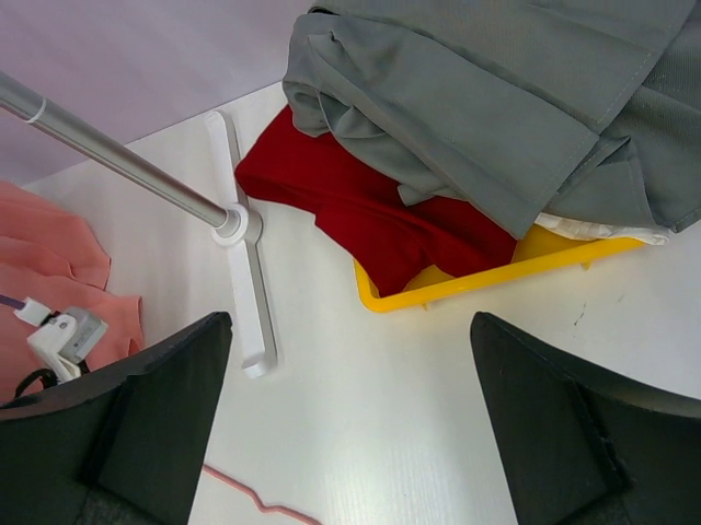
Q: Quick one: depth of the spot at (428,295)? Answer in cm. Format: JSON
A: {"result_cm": 37.0}
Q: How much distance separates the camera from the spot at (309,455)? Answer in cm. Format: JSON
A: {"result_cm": 42.1}
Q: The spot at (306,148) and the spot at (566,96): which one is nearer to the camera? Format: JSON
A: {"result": "spot at (566,96)"}
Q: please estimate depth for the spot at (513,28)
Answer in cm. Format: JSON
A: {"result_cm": 30.2}
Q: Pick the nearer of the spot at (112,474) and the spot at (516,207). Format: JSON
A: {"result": "spot at (112,474)"}
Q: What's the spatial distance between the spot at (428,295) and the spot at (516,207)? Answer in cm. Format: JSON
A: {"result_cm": 10.3}
